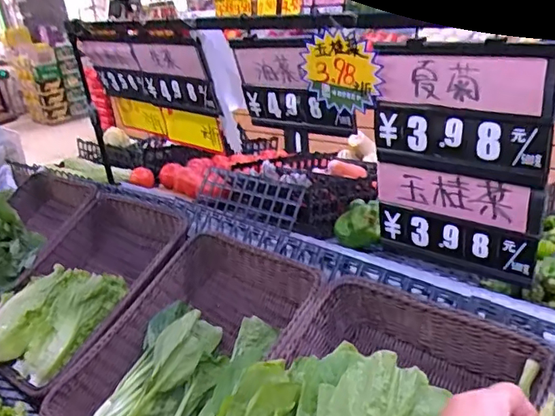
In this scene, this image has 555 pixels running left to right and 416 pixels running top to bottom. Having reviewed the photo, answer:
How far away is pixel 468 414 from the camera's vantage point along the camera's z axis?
14.60 inches

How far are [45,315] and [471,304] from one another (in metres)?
0.62

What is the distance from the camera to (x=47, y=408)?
718 millimetres

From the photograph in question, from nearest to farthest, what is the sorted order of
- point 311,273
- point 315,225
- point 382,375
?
point 382,375 < point 311,273 < point 315,225

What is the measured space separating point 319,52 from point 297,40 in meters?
0.06

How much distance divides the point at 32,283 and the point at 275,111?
1.629 ft

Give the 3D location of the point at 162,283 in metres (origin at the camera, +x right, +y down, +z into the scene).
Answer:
(-0.189, 0.125, 0.852)

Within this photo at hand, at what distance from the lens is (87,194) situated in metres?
1.08

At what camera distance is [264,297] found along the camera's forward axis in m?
0.81

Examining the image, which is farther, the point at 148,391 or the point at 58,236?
the point at 58,236

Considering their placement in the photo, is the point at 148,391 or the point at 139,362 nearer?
the point at 148,391

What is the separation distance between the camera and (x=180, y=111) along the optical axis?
3.705ft

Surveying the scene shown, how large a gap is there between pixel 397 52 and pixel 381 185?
0.19 meters

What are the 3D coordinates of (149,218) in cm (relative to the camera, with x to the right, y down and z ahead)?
(-25.1, 2.1, 101.9)

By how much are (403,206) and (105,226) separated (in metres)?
0.60

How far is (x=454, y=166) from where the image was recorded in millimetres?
695

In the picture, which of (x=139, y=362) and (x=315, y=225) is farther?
(x=315, y=225)

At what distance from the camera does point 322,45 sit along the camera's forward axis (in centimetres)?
74.0

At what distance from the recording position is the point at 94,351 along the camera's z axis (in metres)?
0.79

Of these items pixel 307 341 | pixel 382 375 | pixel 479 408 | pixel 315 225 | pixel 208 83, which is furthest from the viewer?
pixel 315 225

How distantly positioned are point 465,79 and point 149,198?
0.71 meters

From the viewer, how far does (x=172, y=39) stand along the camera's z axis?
99.2 centimetres

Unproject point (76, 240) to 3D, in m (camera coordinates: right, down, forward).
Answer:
(-0.397, 0.065, 1.022)
